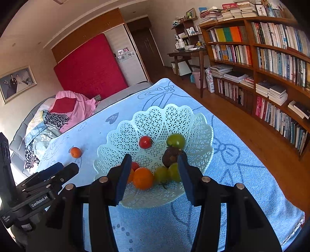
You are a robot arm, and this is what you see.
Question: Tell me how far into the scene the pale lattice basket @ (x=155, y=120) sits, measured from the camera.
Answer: 27.7 centimeters

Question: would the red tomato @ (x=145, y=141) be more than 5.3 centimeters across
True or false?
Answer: False

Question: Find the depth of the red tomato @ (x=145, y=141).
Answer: 24.7 centimeters

